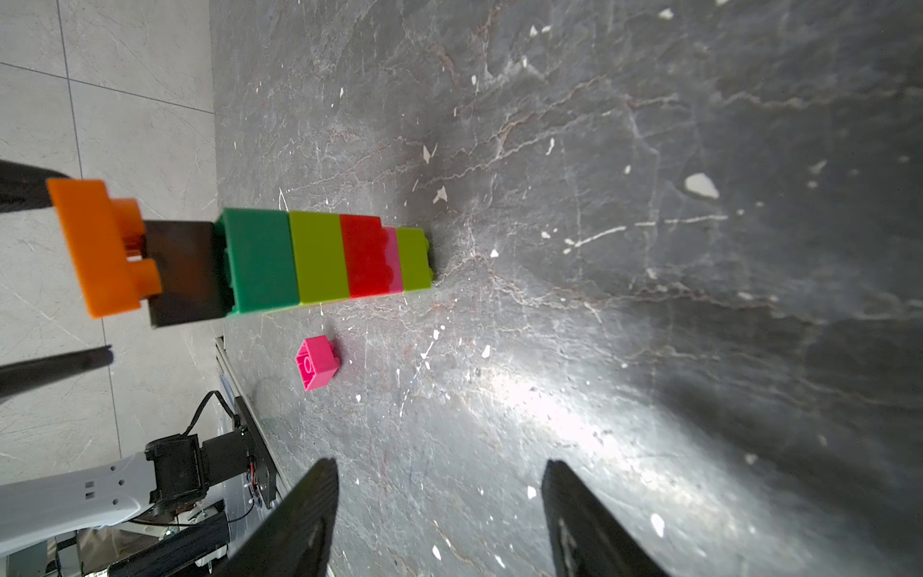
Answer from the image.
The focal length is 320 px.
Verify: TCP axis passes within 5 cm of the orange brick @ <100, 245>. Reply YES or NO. NO
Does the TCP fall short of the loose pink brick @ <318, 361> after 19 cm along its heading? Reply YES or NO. NO
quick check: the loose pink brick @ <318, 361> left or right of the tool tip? left
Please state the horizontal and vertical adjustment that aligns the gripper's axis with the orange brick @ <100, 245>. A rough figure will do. left 9 cm and up 6 cm
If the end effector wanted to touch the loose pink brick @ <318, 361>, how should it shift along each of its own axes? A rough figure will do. left 11 cm, down 8 cm and forward 15 cm
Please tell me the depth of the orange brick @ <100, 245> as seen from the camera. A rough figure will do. 8 cm
